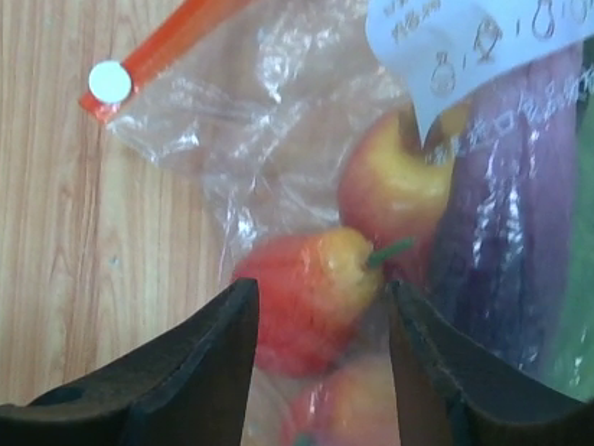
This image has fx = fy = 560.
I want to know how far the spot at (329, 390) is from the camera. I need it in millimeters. About 210 mm from the camera.
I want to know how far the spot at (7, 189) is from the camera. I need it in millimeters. About 268 mm from the camera.
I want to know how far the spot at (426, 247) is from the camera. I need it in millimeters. About 188 mm from the camera.
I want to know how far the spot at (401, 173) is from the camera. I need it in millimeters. About 201 mm from the camera.
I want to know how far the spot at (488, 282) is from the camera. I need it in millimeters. About 167 mm from the camera.
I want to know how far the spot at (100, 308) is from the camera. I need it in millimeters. About 268 mm from the camera.
